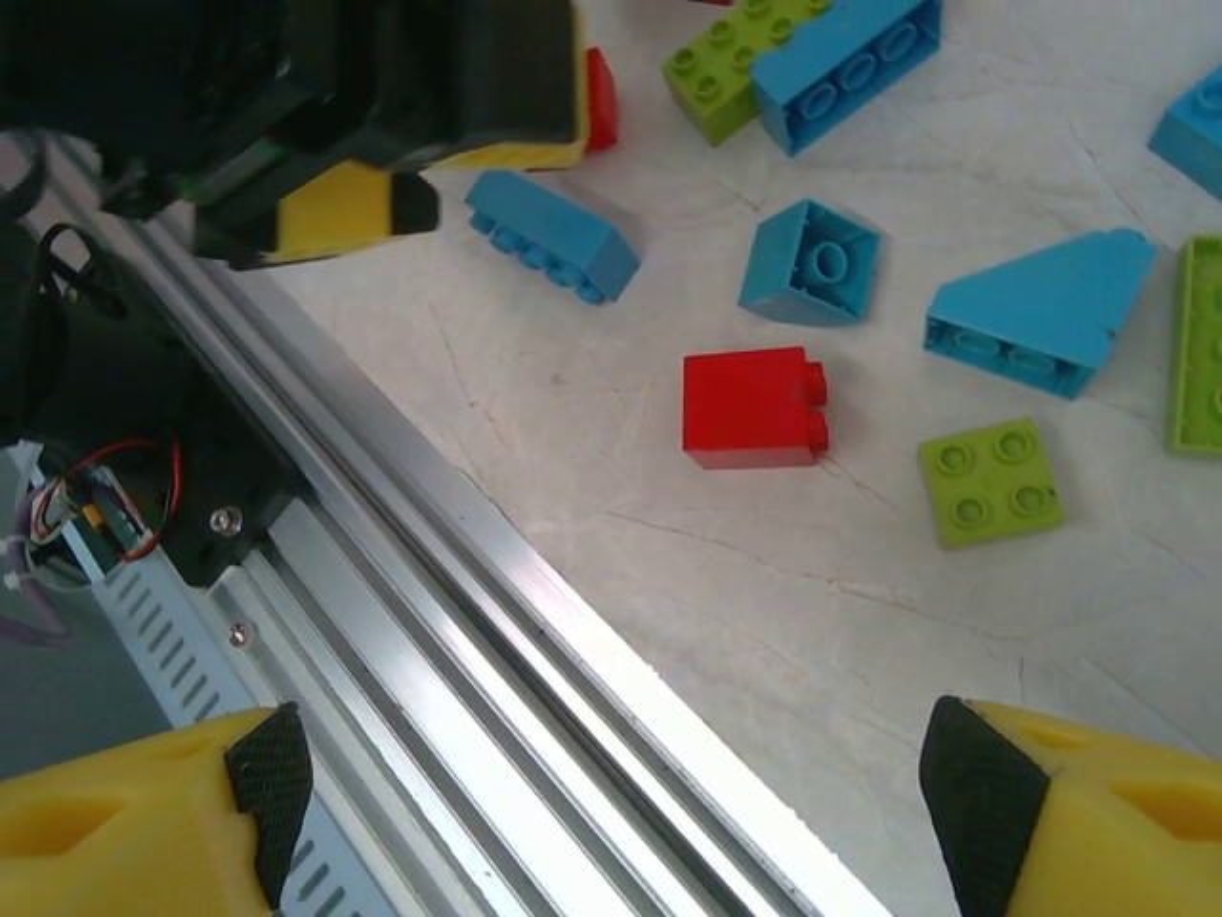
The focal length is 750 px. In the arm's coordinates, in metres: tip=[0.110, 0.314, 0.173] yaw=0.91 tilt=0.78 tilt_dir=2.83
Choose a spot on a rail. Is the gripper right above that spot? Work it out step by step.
Rail: at (442, 631)
Where the gripper would land: (774, 695)
Gap right in the image ≈ -0.125 m
Gap up in the image ≈ 0.023 m
Image right, in the arm's axes = (cos(yaw), sin(yaw)) = (cos(0.91), sin(0.91)) = (0.614, 0.790)
Image up, in the arm's axes = (-sin(yaw), cos(yaw)) = (-0.790, 0.614)
Move = gap right * image right + gap up * image up = -0.125 * (0.614, 0.790) + 0.023 * (-0.790, 0.614) = (-0.095, -0.085) m
Target = tip + move = (0.110, 0.314) + (-0.095, -0.085) = (0.015, 0.229) m
Length of the move = sqrt((-0.095)^2 + (-0.085)^2) = 0.127 m
Lined up (within 0.02 m)? 0.127 >= 0.02, so no
